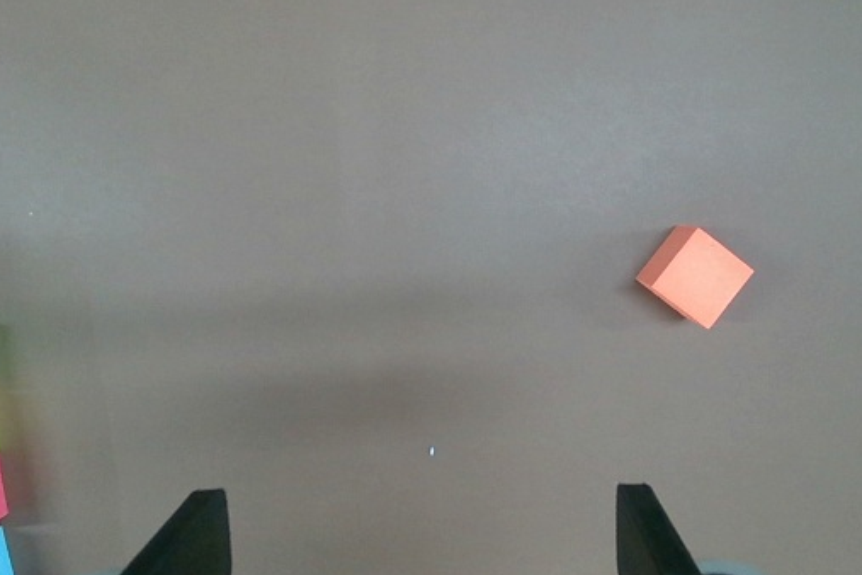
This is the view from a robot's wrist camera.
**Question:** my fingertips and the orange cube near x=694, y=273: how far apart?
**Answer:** Approximately 41.9 centimetres.

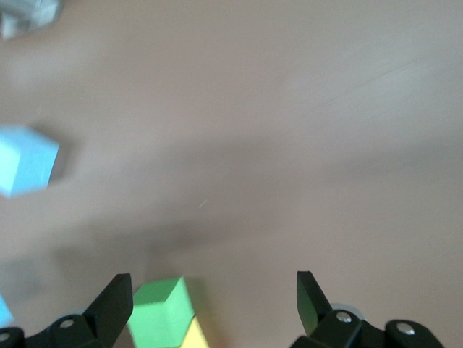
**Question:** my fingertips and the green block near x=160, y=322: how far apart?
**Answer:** Approximately 22.5 centimetres.

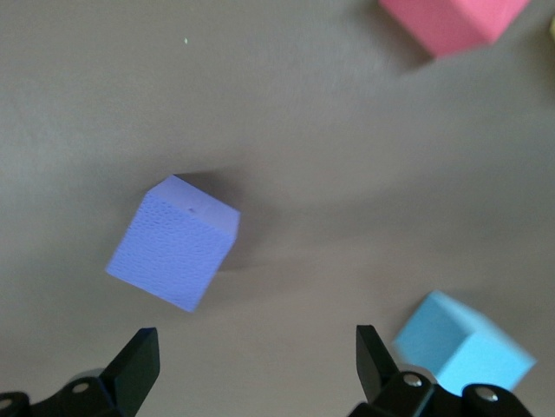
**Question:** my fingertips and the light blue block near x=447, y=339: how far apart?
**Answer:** Approximately 17.2 centimetres.

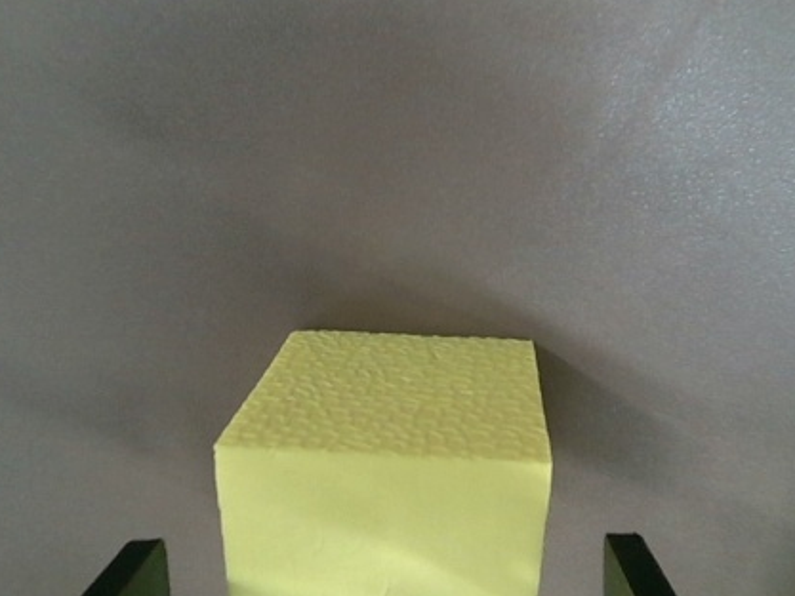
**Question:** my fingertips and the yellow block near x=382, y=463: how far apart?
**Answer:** Approximately 4.5 centimetres.

